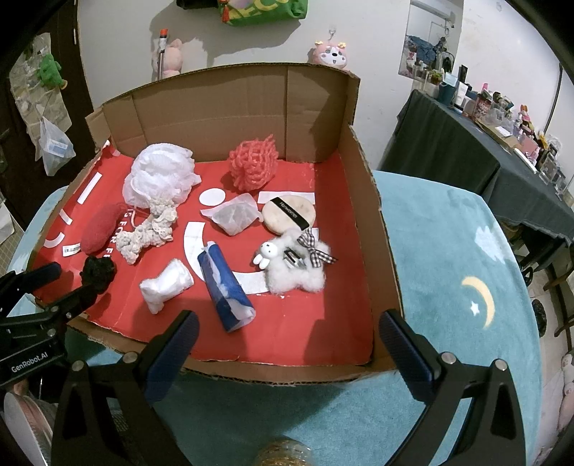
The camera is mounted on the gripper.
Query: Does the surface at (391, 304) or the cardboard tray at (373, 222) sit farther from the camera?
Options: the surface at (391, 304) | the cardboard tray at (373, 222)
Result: the cardboard tray at (373, 222)
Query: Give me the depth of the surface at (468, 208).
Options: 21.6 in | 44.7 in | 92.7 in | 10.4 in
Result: 10.4 in
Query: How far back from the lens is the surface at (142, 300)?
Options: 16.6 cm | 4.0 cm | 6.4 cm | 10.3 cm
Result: 16.6 cm
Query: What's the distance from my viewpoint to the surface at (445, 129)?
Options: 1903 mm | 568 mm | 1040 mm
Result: 568 mm
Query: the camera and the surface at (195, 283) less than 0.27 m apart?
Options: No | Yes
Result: Yes
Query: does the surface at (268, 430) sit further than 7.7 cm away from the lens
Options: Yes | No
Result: Yes
